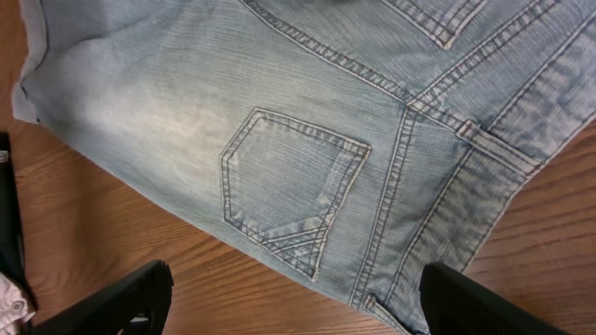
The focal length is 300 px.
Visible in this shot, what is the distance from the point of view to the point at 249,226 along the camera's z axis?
1.000ft

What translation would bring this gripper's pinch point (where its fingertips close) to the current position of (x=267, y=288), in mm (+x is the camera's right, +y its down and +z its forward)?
(-28, 91, 216)

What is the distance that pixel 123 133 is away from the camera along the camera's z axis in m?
0.350

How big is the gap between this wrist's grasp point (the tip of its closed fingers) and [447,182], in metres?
0.166

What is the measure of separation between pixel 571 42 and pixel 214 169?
0.969 ft

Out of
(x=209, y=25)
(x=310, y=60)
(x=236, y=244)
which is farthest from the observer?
(x=236, y=244)

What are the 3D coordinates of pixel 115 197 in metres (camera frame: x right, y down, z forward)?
(-0.224, 0.039, 0.374)

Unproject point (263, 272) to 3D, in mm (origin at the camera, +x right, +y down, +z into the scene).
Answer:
(-33, 109, 309)

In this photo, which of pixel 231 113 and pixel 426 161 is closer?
pixel 426 161

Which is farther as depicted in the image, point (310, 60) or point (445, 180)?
point (310, 60)

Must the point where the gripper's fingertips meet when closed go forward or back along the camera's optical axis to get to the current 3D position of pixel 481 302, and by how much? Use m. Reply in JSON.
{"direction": "back", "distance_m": 0.029}

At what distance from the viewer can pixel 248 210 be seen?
30.2cm

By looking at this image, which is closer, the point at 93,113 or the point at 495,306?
the point at 495,306

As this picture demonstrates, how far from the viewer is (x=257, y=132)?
10.99 inches

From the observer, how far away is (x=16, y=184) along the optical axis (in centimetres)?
45.2

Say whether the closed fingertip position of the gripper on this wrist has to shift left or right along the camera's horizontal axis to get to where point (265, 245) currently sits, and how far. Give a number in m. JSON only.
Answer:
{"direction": "left", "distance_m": 0.029}

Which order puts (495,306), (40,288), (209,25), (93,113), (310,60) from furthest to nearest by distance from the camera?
(40,288)
(93,113)
(209,25)
(310,60)
(495,306)

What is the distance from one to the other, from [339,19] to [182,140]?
19.6cm

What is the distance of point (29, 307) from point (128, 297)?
1.932 feet

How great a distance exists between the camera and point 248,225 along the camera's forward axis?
305 mm

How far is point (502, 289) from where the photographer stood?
22.8cm

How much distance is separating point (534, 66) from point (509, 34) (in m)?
0.026

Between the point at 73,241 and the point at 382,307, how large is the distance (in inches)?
16.65

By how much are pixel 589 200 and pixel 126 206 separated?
1.442ft

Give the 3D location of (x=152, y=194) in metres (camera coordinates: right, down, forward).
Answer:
(-0.166, 0.033, 0.349)

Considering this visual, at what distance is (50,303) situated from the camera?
0.473 m

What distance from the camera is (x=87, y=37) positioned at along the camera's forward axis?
346 millimetres
